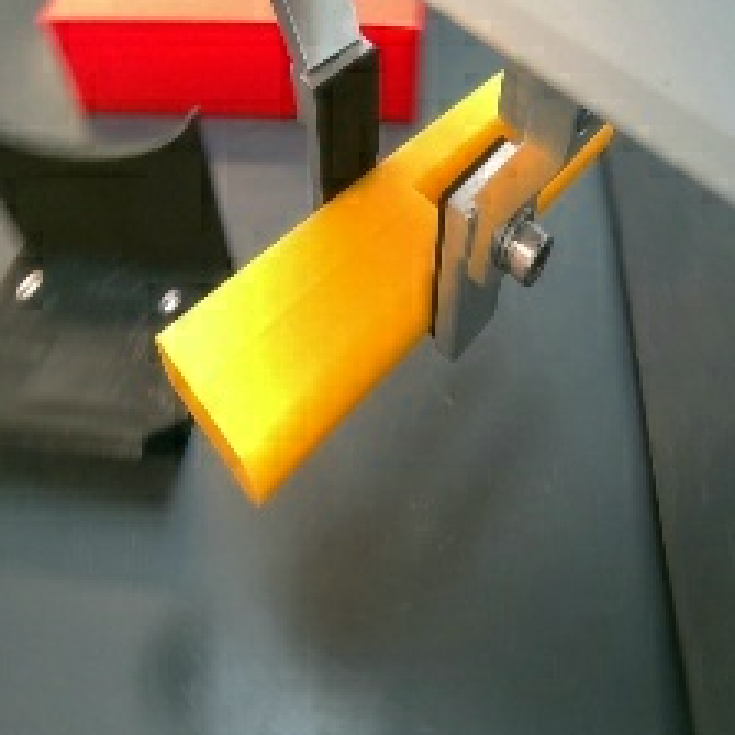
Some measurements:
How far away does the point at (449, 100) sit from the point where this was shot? 349 mm
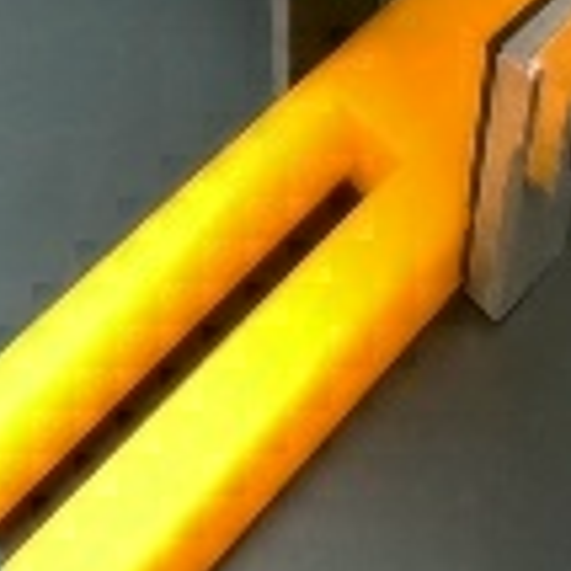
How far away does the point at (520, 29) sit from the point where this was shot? 112 mm
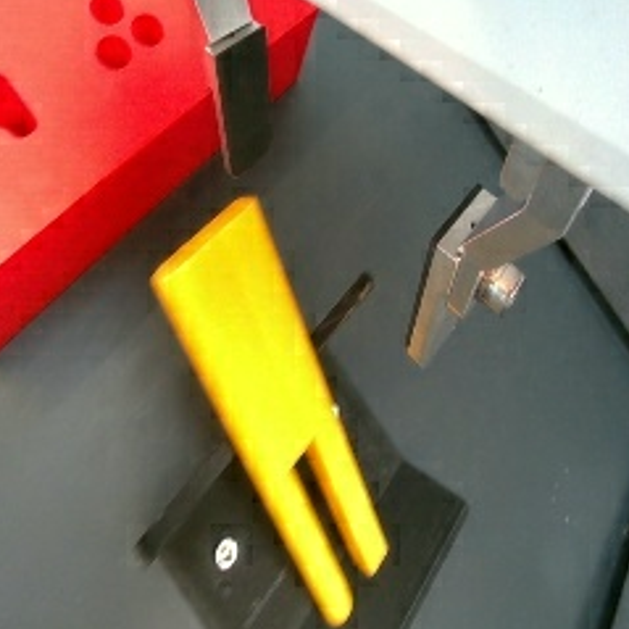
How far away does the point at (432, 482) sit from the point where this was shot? 225 mm
